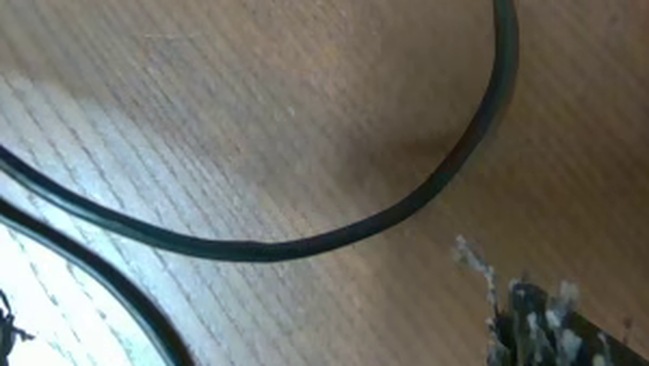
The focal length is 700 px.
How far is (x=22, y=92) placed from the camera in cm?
20.8

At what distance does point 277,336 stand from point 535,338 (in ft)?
0.412

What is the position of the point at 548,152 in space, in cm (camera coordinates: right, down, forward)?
(6.3, -0.9, 21.0)

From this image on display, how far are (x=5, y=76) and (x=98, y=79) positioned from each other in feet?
0.099

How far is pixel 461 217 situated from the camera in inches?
8.29

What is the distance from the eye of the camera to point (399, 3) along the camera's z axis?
208 mm

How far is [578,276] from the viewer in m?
0.212

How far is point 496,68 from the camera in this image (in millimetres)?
209

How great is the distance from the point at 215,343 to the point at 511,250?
0.295 ft

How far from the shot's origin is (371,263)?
0.211m

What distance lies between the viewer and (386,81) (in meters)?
0.209

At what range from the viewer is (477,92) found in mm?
209

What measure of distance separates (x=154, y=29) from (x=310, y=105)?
0.174 feet

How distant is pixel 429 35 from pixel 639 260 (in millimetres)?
86

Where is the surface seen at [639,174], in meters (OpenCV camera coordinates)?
(0.088, -0.003, 0.211)

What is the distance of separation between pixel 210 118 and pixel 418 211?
2.63 inches

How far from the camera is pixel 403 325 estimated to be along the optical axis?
0.694 ft

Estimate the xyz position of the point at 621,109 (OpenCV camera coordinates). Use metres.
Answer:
(0.084, -0.022, 0.210)
